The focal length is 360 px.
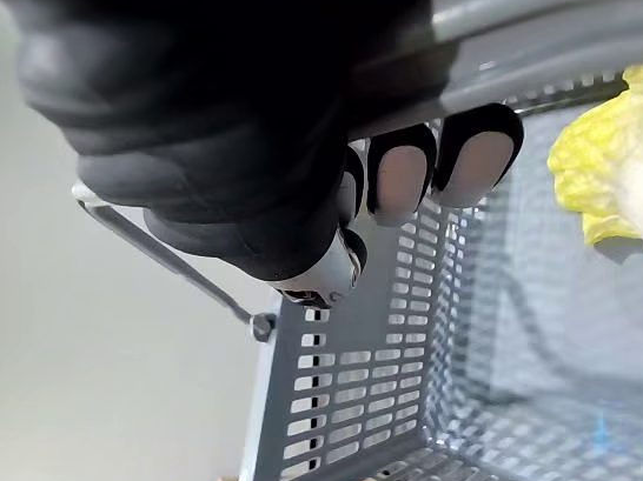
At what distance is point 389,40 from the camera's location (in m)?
0.058

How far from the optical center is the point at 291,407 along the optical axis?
231mm

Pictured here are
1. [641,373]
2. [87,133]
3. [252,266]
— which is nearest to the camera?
[87,133]

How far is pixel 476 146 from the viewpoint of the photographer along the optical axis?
0.090 metres

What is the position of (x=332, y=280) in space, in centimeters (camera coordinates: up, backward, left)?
(-1.1, -10.1, -0.3)

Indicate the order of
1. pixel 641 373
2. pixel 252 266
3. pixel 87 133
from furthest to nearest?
pixel 641 373 → pixel 252 266 → pixel 87 133

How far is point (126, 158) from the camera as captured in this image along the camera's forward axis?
57 mm

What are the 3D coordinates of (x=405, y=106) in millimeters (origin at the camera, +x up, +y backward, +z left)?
(25, -69, -16)

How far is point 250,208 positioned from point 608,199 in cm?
23.6

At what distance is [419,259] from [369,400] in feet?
0.424

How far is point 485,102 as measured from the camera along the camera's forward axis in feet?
0.217

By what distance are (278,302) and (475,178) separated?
15.7 cm

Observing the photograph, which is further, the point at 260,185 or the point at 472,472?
the point at 472,472

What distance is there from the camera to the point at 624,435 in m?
0.222

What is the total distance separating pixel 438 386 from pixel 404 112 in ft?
1.003

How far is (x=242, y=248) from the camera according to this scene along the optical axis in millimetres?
75

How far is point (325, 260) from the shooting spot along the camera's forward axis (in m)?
0.090

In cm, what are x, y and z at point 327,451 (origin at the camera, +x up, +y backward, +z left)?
(-15.2, -24.8, -0.5)

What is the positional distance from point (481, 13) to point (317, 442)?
261 mm

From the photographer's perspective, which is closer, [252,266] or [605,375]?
[252,266]

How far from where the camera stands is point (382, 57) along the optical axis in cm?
6.1

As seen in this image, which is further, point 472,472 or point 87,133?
point 472,472
